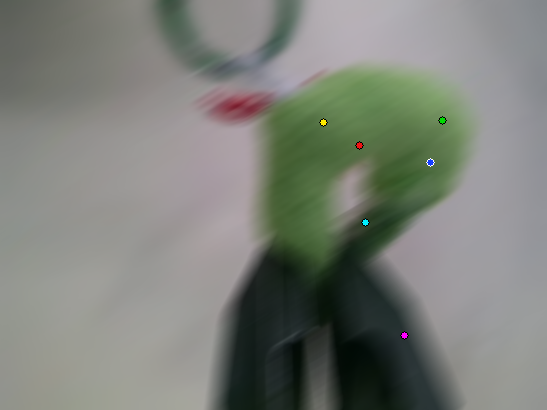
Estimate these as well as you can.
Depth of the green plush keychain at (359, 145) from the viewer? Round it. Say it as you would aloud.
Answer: seven centimetres
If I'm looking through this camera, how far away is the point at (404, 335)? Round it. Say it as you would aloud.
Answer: six centimetres
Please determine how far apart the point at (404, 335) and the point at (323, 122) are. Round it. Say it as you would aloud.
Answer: four centimetres
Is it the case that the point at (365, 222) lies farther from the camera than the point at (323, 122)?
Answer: yep
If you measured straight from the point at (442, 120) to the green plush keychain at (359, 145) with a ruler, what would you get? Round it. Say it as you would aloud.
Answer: two centimetres
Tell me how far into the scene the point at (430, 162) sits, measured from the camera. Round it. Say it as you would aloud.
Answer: eight centimetres
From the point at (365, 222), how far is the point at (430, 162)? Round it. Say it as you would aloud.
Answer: two centimetres
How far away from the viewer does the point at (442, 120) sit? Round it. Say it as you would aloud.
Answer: eight centimetres
